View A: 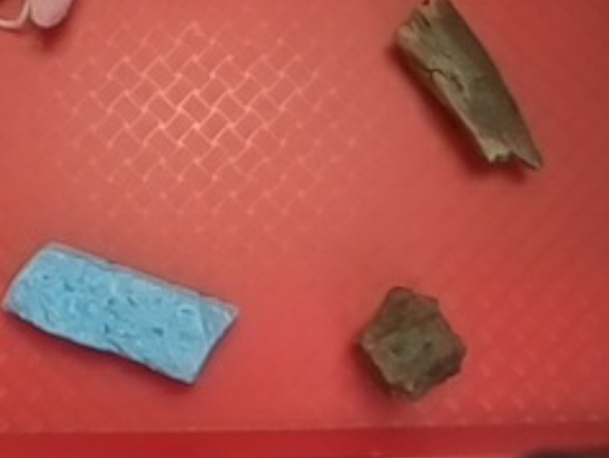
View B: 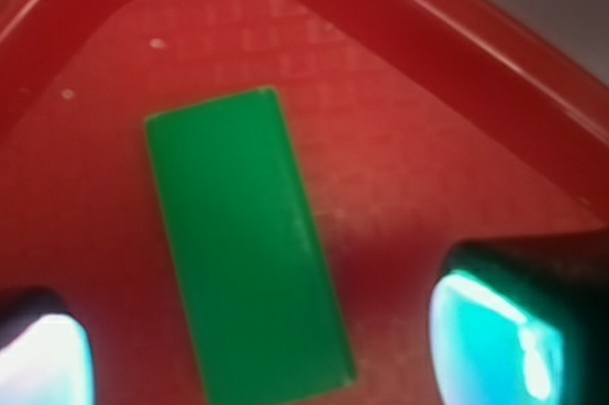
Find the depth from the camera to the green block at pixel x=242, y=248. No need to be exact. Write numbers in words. Nine centimetres
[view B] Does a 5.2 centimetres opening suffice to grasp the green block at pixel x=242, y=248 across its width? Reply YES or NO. YES
